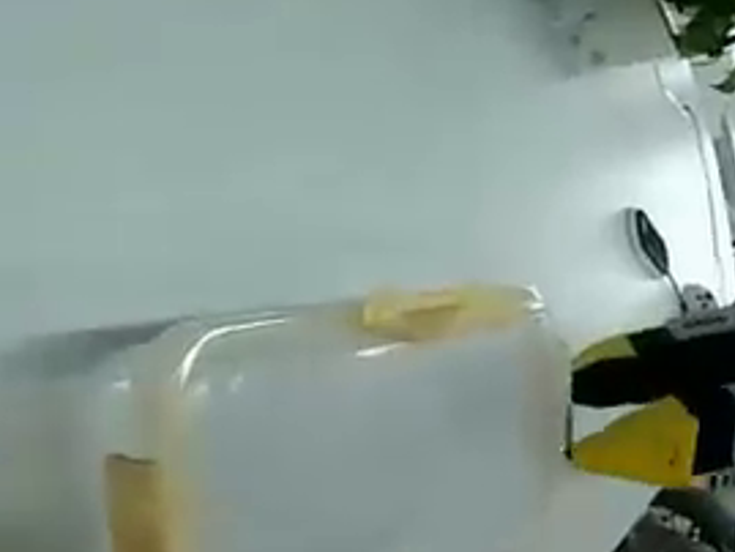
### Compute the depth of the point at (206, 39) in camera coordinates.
about 20.5 cm

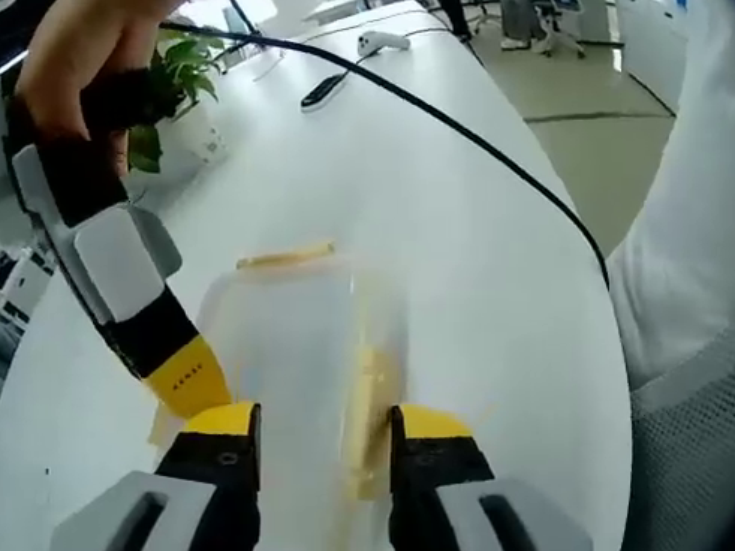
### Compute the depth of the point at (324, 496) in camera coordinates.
about 15.6 cm

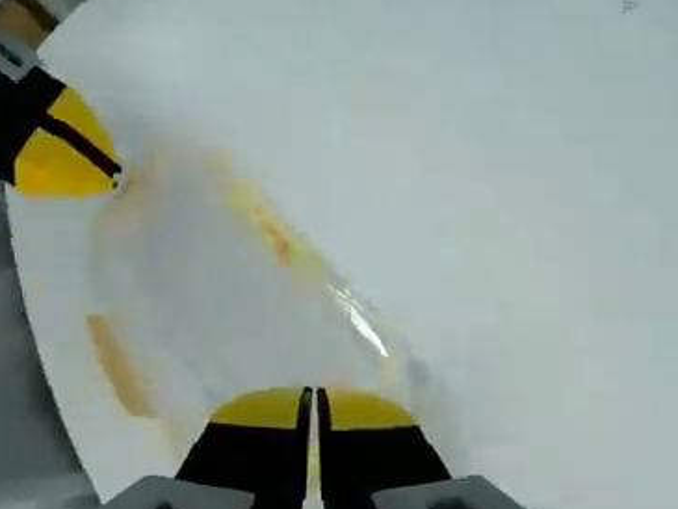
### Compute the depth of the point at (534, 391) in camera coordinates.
about 19.2 cm

